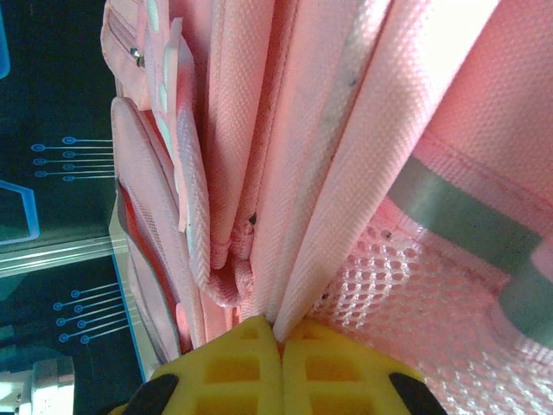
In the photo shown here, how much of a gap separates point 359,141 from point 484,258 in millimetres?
41

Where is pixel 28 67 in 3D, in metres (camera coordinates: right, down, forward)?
(-0.275, -0.158, 0.370)

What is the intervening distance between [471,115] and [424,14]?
0.024 m

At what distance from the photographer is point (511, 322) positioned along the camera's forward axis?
0.238 feet

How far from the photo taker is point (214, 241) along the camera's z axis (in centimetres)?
10.5

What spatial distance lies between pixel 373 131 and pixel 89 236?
90.0 cm

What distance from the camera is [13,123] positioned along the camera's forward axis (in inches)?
16.96

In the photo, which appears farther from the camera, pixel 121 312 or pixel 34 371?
pixel 121 312

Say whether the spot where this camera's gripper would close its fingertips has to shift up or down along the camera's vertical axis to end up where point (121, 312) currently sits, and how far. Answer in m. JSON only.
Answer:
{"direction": "down", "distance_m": 0.218}

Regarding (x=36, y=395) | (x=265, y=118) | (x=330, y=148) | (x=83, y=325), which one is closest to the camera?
(x=330, y=148)

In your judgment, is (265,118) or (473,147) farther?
(265,118)

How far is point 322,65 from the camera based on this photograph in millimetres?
66

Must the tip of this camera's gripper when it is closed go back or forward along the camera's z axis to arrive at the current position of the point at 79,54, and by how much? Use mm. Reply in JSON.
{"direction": "forward", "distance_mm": 284}

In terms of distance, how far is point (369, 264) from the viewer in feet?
0.258

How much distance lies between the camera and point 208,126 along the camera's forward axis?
0.096m

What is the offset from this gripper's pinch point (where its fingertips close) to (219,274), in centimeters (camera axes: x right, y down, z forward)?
(-2.0, -1.5, 1.3)

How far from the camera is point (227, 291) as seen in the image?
0.105 meters

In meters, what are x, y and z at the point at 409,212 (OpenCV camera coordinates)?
(0.030, 0.000, 0.077)

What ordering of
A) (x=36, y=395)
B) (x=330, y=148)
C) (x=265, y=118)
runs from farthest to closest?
(x=36, y=395) → (x=265, y=118) → (x=330, y=148)

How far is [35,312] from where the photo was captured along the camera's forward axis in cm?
74.9

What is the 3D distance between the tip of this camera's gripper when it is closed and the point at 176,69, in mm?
85

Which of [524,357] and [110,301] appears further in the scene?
[110,301]

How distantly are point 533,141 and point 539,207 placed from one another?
14 millimetres

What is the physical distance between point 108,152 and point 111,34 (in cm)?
34.2

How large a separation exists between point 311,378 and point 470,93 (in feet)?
0.213

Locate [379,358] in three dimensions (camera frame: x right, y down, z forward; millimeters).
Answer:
(21, 30, 68)

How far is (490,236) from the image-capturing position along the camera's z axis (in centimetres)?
7.3
